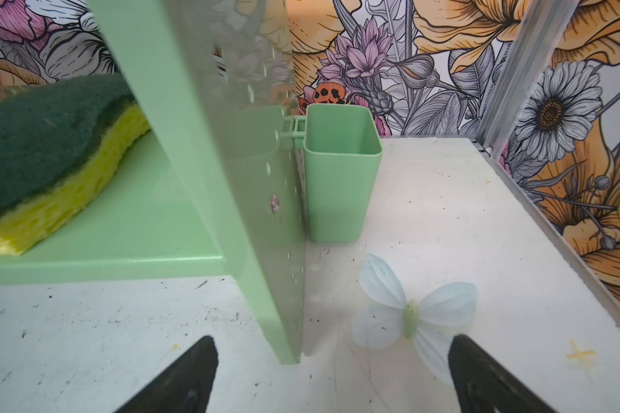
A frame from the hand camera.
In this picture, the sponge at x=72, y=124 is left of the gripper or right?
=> Left.
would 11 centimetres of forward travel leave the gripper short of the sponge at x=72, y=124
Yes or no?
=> No.
